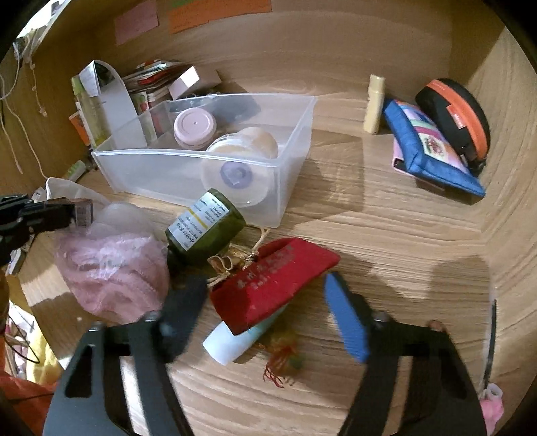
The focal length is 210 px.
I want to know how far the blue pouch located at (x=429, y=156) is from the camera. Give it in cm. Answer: The camera is 15.7 cm from the blue pouch located at (x=429, y=156).
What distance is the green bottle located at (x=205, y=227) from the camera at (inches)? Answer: It's about 5.5 in away.
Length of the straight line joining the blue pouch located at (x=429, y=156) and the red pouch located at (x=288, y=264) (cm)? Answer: Around 18.7 cm.
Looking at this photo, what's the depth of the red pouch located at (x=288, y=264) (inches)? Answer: That's 4.8 in.
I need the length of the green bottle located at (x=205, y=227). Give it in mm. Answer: Somewhere around 56 mm.
